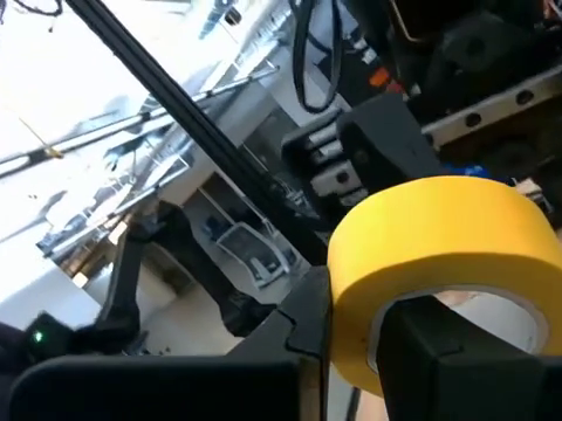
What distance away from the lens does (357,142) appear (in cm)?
14.7

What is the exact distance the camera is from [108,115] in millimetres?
4053

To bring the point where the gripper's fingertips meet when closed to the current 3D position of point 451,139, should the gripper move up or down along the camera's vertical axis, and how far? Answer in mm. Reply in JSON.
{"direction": "up", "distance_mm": 49}

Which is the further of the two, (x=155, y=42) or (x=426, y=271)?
(x=155, y=42)

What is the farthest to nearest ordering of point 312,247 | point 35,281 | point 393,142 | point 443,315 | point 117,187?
point 117,187
point 35,281
point 312,247
point 393,142
point 443,315

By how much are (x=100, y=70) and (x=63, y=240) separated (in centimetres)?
184.9

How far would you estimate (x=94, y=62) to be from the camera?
11.247 ft

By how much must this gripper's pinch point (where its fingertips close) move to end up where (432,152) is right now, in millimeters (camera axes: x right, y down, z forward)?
(33, -39, 19)

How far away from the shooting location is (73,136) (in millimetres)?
3786

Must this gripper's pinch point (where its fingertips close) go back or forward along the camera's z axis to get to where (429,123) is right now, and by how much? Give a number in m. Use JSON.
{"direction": "forward", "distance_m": 0.050}

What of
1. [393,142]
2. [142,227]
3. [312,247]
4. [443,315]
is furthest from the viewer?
[142,227]

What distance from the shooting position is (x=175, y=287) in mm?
4303

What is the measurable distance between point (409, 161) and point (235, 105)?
207.97 inches

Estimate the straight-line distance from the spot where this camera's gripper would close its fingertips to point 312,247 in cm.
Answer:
53.7

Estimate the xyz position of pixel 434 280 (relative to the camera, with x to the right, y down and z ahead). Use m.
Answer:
(0.032, 0.014, 0.076)

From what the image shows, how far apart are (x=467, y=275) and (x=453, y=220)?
11mm

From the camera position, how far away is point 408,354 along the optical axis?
6.9 centimetres

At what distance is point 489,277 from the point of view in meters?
0.072

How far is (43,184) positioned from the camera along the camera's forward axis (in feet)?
12.749

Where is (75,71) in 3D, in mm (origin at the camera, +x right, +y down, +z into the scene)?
(-1726, -1173, 3337)

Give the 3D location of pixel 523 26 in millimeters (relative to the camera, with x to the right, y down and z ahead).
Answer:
(94, -72, 140)

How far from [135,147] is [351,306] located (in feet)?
15.700

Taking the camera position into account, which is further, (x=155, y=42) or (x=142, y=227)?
(x=155, y=42)

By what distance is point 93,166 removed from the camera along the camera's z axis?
425.3 cm

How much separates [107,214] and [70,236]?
0.424 meters

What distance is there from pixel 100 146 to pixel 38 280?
4.924ft

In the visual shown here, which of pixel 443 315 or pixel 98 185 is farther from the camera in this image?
pixel 98 185
